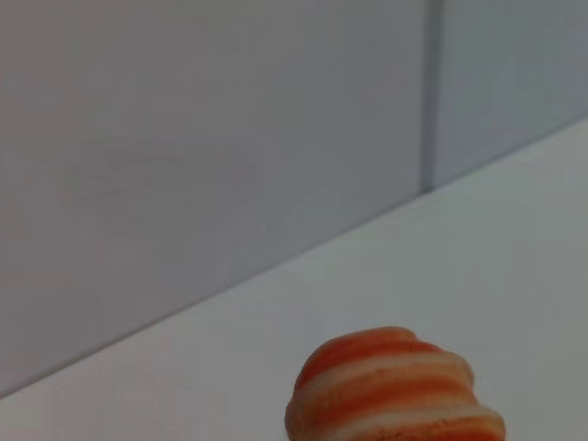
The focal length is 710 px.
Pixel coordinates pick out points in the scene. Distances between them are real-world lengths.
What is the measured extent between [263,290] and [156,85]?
0.595ft

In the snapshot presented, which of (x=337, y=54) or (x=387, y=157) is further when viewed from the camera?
(x=387, y=157)

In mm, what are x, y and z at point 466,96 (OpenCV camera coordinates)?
(105, -76, 438)

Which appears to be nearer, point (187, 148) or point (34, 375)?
point (187, 148)

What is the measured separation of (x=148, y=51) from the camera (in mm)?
313

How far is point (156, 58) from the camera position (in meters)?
0.317

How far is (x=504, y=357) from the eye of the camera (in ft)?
1.359

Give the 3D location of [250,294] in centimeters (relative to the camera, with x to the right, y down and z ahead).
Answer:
(-2.8, 4.9, 46.5)

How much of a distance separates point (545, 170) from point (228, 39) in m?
0.271

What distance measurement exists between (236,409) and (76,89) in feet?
0.687

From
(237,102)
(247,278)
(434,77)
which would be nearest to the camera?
(237,102)

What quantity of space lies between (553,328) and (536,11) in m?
0.185

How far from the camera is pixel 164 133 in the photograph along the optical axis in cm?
34.8

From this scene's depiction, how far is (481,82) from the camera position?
43.5cm

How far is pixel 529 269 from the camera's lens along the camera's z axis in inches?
17.78

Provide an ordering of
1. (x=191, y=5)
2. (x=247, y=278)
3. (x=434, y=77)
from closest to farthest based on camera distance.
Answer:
(x=191, y=5) → (x=434, y=77) → (x=247, y=278)

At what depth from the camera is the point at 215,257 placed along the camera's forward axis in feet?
1.425

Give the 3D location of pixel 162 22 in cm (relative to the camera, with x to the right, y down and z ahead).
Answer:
(-5.6, -8.4, 30.6)

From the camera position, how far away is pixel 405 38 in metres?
0.383

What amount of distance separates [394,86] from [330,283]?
0.136 meters

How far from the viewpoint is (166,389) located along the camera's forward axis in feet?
1.422

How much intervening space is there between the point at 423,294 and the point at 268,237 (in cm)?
10.4
